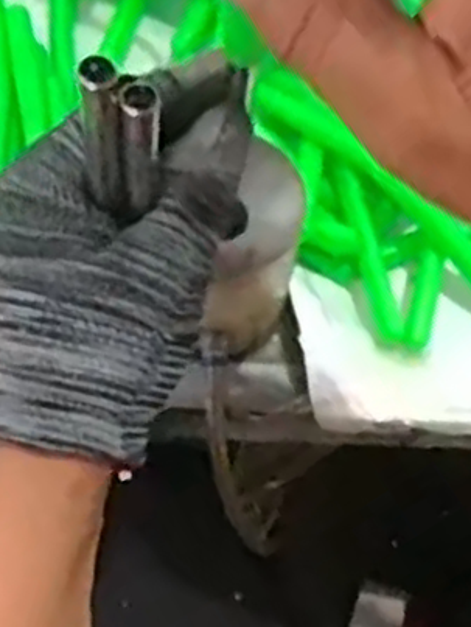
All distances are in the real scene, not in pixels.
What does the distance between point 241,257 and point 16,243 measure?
0.412 ft

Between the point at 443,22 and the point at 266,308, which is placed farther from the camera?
the point at 266,308

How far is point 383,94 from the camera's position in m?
0.217

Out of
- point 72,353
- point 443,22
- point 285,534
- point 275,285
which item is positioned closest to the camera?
point 443,22

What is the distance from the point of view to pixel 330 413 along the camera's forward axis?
0.471 meters

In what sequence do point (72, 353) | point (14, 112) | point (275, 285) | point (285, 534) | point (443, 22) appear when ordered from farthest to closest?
point (285, 534) → point (14, 112) → point (275, 285) → point (72, 353) → point (443, 22)

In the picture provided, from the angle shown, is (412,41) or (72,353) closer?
(412,41)

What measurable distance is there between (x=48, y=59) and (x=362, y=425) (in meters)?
0.254

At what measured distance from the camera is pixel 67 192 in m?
0.295

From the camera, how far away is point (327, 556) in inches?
39.14

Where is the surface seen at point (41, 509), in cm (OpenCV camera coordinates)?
(-5.7, 5.8, 29.6)

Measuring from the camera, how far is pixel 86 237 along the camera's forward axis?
294mm

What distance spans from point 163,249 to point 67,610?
112mm

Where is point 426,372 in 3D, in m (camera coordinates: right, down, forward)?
(0.093, 0.029, 0.493)

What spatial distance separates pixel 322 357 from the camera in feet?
1.596

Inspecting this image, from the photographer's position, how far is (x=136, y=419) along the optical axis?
301 millimetres

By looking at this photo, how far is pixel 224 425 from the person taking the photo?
478mm

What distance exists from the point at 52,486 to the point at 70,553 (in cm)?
2.1

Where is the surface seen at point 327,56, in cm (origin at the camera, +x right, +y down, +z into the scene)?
(1.9, -5.3, 21.9)

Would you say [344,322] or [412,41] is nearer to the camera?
[412,41]

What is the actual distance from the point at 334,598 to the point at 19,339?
2.495 feet

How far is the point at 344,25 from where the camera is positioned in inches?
8.53

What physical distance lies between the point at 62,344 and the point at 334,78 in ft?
0.373
